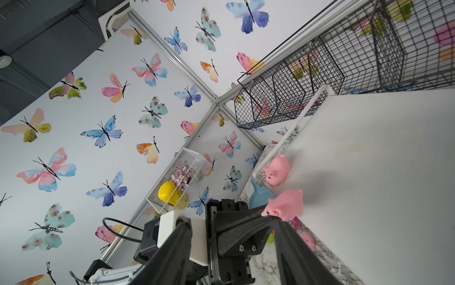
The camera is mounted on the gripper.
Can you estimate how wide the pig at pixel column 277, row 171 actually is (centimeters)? approx. 4.1 centimeters
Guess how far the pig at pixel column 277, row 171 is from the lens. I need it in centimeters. approx. 24.9 centimeters
